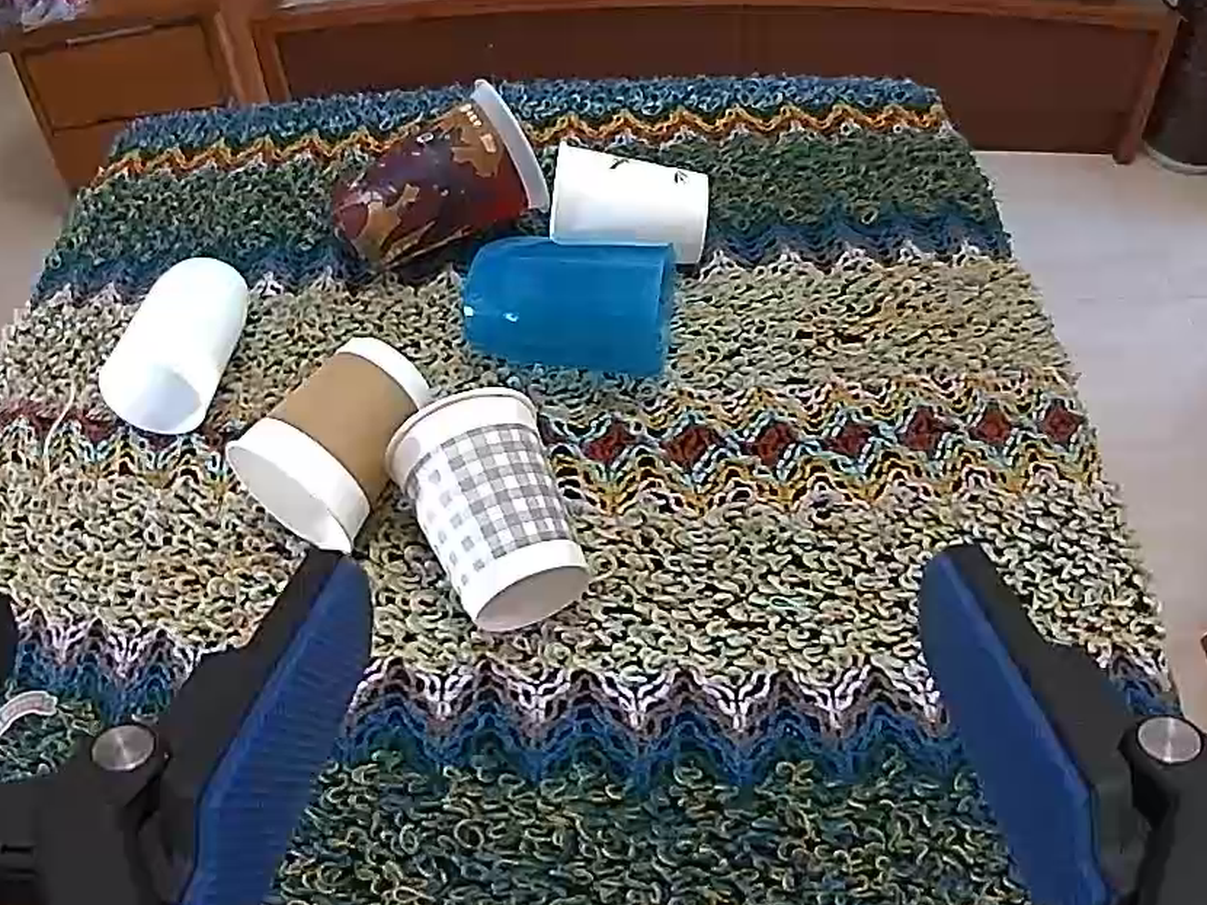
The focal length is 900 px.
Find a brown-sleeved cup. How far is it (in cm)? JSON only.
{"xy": [327, 438], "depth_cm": 35.9}
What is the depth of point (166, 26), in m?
1.263
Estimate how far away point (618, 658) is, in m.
0.358
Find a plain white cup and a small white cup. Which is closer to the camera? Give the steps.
Plain white cup: pixel (175, 344), depth ~ 41.2 cm
Small white cup: pixel (630, 198), depth ~ 47.8 cm
Compare the depths: 41.2 < 47.8
Closer: plain white cup
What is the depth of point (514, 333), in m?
0.445
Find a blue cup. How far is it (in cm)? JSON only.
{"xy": [572, 300], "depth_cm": 43.4}
